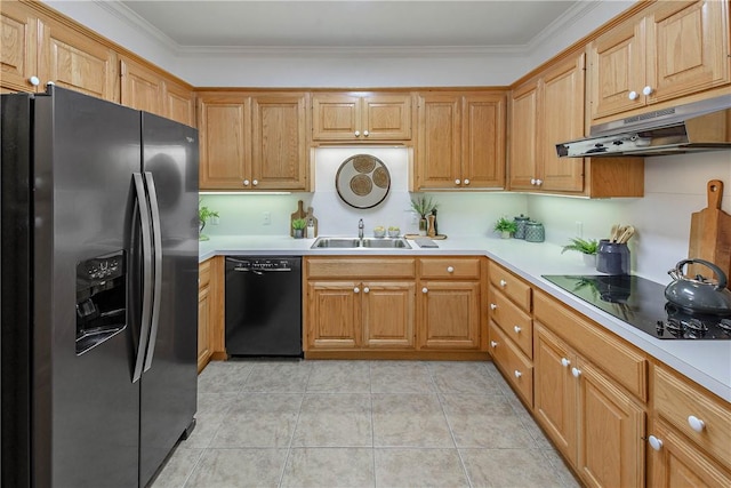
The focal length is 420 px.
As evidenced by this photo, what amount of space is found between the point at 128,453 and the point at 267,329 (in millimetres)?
1662

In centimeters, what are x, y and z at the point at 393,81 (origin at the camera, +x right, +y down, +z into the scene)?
(25, -143, 370)

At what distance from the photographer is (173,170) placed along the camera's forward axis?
77.4 inches

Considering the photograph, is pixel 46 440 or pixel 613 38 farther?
pixel 613 38

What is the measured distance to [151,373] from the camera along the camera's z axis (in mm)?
1841

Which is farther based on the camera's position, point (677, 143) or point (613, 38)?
point (613, 38)

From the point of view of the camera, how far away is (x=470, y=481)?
1.95 meters

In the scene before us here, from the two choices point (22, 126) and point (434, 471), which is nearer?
point (22, 126)

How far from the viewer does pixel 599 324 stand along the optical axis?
1.64 meters

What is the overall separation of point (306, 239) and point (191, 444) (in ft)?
6.34

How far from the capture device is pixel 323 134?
3.53 metres

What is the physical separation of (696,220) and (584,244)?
0.67 m

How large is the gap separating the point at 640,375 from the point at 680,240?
1.02 m

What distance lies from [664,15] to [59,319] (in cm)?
253

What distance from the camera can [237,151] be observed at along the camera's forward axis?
3.51m

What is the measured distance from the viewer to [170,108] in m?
3.13

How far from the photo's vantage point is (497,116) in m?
3.52

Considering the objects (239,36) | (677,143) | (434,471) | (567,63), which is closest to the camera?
(677,143)

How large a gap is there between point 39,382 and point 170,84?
251 centimetres

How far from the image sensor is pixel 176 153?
1995mm

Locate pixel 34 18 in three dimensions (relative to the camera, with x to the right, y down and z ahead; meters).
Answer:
(-1.52, -1.03, 1.92)

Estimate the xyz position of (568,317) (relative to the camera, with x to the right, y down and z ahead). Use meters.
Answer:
(0.91, 0.33, 1.88)

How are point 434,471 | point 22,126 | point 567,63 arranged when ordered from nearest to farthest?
point 22,126, point 434,471, point 567,63
